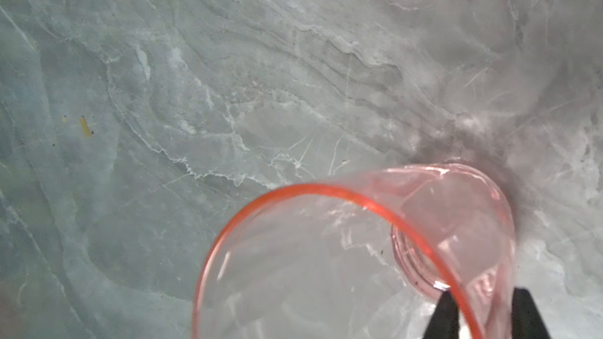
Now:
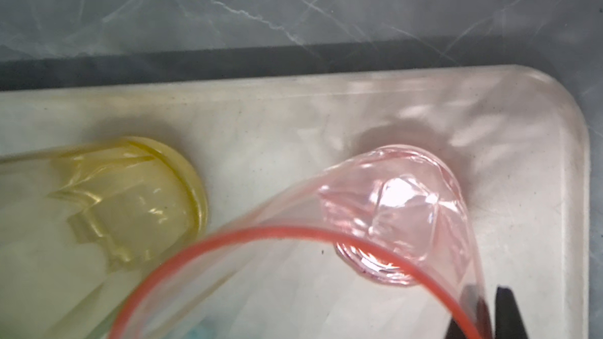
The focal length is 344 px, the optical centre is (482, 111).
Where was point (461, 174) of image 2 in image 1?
out of view
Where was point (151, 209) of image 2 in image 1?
out of view
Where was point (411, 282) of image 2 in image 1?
out of view
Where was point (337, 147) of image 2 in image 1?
out of view
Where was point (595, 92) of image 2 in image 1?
out of view
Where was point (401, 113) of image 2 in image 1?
out of view
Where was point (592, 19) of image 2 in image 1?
out of view
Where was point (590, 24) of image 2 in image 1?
out of view
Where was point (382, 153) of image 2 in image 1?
out of view
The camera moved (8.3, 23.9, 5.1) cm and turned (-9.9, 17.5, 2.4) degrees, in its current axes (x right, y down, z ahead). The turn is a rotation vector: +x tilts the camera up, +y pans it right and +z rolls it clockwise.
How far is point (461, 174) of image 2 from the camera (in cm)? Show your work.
Match in image 1: out of view, so can't triangulate
Depth ≈ 15.9 cm
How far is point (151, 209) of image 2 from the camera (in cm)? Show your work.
Match in image 1: out of view, so can't triangulate
Depth ≈ 13.2 cm
